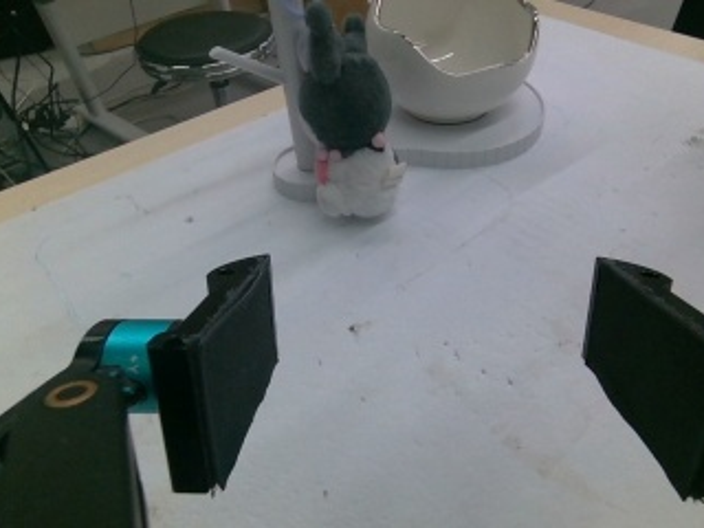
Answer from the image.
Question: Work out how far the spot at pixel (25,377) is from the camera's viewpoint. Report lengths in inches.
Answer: 10

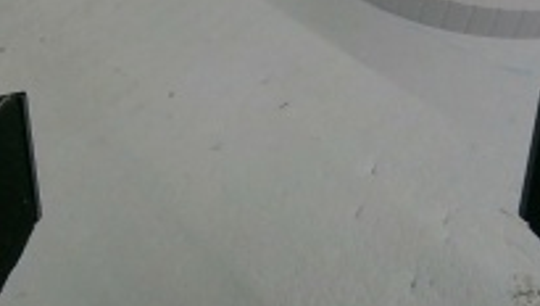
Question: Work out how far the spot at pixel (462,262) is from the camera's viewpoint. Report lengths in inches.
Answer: 7

